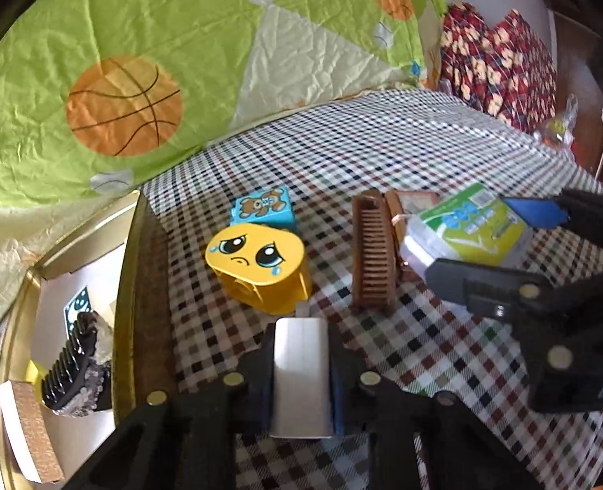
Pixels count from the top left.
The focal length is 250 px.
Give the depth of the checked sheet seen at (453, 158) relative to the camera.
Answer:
23.5 centimeters.
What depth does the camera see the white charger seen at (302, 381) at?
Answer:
7.6 centimeters.
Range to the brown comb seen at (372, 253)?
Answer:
14.4 centimeters.
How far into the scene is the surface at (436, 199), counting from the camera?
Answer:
16.6 centimeters.
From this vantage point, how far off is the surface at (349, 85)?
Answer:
39.9 centimeters.
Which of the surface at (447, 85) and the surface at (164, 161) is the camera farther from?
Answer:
The surface at (447, 85).
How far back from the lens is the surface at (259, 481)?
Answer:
7.4 centimeters.
